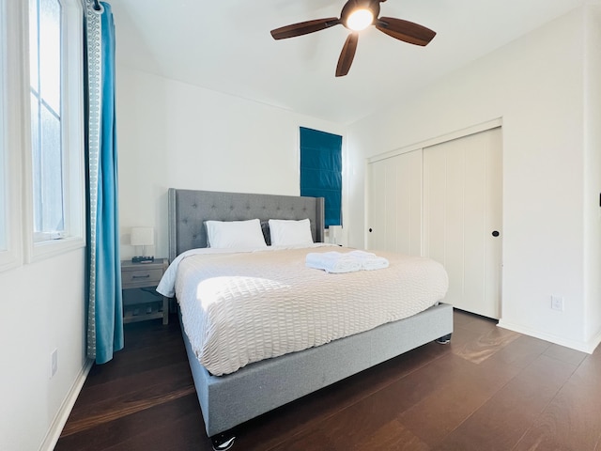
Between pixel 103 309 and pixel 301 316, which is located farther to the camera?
pixel 103 309

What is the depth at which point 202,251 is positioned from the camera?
2.38m

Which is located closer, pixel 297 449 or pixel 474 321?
pixel 297 449

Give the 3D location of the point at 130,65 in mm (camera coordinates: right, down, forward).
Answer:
(-1807, -1698, 2605)

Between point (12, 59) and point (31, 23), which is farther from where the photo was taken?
point (31, 23)

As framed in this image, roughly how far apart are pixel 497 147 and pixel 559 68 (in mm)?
701

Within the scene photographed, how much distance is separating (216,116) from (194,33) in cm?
102

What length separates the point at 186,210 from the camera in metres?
2.78

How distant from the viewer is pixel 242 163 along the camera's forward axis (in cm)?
330

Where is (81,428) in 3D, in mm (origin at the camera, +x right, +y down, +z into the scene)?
(-1058, 981, 1186)

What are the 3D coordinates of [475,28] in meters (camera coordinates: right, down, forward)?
(1.51, -1.69, 2.12)

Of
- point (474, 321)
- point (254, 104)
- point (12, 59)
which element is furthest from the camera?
point (254, 104)

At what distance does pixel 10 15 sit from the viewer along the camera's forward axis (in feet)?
2.87

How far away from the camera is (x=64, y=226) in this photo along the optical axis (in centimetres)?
153

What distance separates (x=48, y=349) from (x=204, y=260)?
0.99m

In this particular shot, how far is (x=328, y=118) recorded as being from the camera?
13.2 ft

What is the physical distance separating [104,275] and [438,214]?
11.1 feet

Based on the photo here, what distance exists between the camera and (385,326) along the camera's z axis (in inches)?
62.6

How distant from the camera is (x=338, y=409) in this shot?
1.32 metres

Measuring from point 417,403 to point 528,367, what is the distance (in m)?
0.98

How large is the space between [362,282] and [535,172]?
198cm

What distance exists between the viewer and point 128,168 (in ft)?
8.68

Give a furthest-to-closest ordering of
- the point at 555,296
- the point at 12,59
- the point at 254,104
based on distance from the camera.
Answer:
the point at 254,104, the point at 555,296, the point at 12,59
